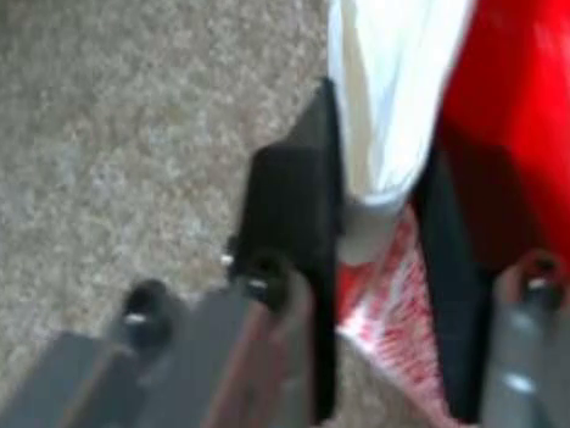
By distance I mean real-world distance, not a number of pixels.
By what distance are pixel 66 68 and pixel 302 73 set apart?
0.074 metres

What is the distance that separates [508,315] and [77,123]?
0.131 meters

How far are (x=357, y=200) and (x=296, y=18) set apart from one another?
0.051 meters

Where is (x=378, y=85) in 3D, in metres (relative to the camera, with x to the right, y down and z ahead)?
(0.018, -0.018, 0.111)

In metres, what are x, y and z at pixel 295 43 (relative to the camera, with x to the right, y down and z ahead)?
(0.003, -0.032, 0.147)

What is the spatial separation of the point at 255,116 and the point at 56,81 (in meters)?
0.065

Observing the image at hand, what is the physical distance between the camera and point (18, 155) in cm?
17.8

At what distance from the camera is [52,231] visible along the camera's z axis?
0.171m

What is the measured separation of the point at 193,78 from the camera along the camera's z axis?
15.8 centimetres

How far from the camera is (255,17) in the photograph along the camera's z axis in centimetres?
15.3

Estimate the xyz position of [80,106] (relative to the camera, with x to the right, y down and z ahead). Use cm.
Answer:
(-5.8, -2.3, 17.2)

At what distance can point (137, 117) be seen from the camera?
16.4 centimetres

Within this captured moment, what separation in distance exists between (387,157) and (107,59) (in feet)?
0.312

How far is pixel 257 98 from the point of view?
0.493 ft

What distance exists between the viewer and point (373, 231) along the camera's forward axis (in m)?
0.114

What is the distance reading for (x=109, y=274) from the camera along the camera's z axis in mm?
162

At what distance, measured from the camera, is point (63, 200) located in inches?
6.71
